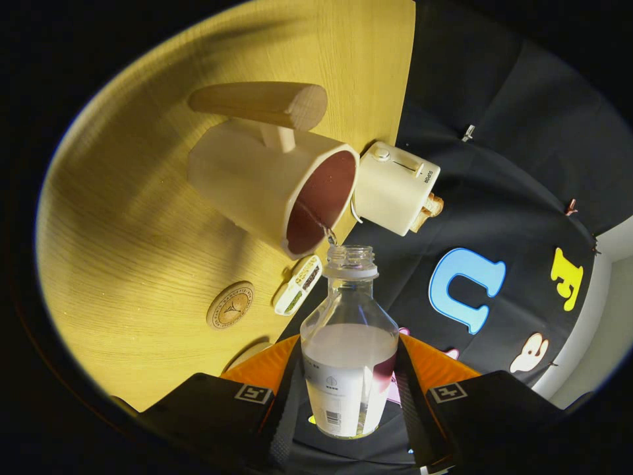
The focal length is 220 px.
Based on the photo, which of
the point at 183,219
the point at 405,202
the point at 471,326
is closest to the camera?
the point at 183,219

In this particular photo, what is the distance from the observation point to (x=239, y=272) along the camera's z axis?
0.837ft

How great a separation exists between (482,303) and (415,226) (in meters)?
0.486

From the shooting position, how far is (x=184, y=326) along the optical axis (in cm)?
18.9

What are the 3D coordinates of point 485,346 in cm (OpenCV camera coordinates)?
(61.0, 47.0, 52.0)

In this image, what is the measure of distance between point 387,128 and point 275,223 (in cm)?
54.3

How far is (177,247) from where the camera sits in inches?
6.19

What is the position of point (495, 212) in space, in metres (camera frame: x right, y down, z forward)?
(0.758, -0.139, 0.691)

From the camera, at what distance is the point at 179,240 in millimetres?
158

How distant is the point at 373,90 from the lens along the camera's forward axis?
0.308 m

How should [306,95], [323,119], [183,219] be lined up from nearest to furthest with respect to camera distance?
[306,95]
[183,219]
[323,119]

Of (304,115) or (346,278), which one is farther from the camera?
(346,278)

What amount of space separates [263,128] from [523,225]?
1.095 meters

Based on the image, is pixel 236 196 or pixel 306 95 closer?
pixel 306 95

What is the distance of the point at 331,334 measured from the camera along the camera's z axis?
0.340ft

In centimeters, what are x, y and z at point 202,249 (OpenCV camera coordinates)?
(-11.0, 1.1, 18.7)

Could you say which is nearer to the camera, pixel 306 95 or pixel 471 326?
pixel 306 95

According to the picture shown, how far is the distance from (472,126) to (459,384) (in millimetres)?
1162

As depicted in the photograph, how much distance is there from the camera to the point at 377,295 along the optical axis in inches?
26.71

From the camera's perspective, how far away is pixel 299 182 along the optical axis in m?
0.089

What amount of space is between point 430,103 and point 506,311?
3.714 ft

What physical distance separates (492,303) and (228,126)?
36.21 inches

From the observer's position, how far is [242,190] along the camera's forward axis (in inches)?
4.13
